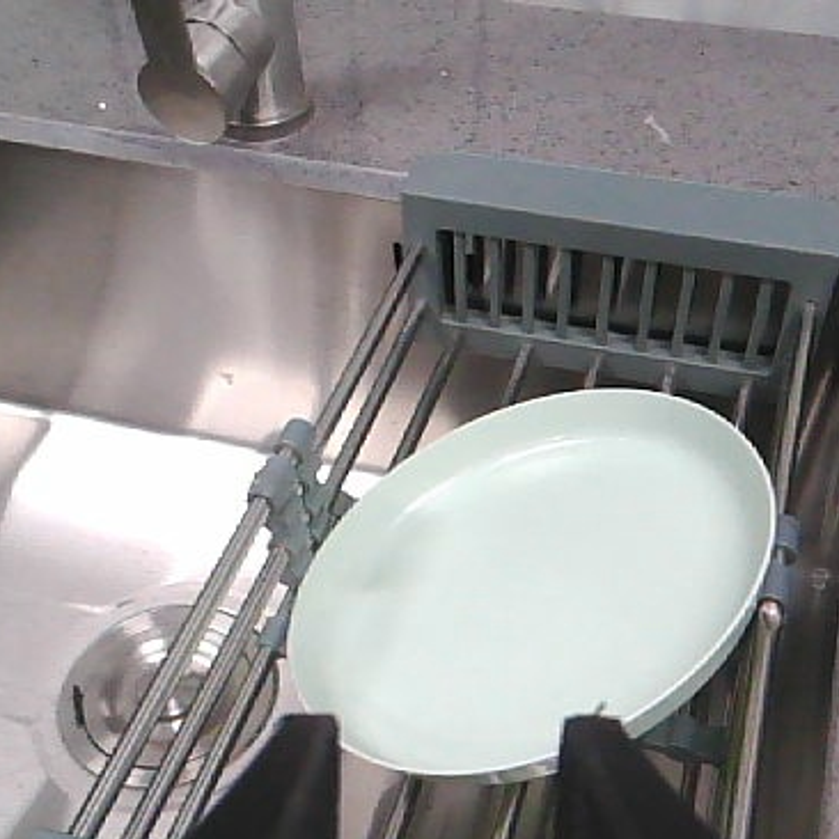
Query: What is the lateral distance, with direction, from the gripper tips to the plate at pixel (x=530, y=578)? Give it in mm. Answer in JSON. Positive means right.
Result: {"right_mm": 33}
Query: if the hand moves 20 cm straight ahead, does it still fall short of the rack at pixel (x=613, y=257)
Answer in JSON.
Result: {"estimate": true}
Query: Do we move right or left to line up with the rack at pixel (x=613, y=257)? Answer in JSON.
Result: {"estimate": "right"}
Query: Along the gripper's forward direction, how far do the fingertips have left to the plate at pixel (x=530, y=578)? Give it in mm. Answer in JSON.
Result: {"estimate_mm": 270}
